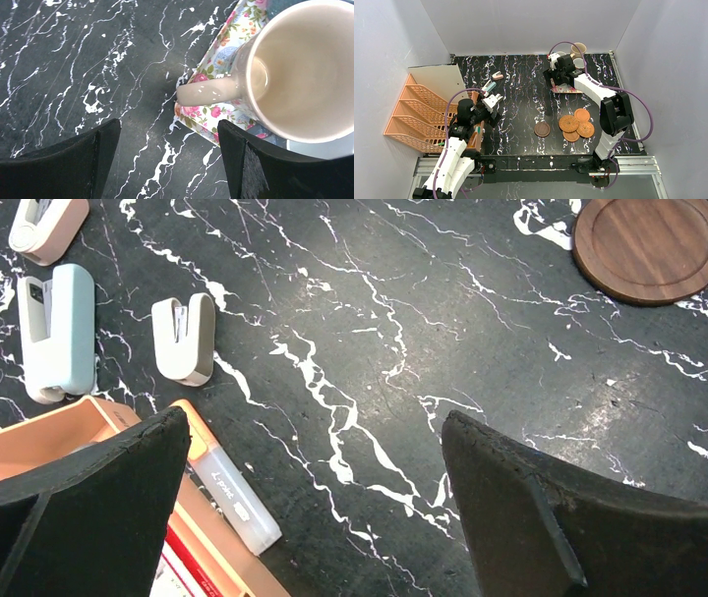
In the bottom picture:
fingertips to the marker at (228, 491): 15.3 cm.
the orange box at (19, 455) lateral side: Left.
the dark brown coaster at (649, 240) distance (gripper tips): 27.0 cm.
